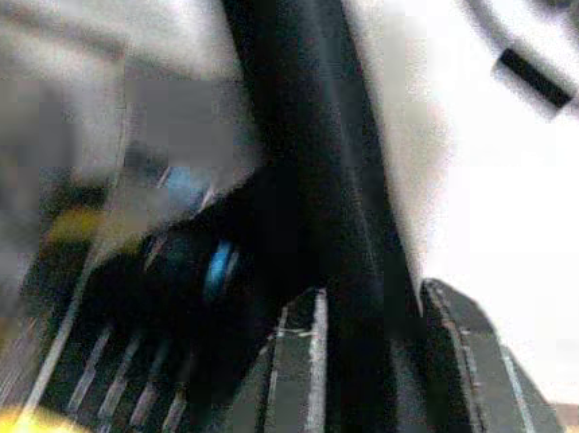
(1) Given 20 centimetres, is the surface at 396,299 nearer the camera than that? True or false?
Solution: True
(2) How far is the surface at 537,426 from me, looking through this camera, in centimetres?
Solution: It's about 7.0 centimetres away.
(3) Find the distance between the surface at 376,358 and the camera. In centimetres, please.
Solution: I'd say 9.9 centimetres.
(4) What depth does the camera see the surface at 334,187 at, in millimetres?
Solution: 101 millimetres.
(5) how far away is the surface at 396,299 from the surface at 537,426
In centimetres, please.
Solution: 3.5 centimetres
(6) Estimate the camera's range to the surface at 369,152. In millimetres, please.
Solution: It's about 102 millimetres away.
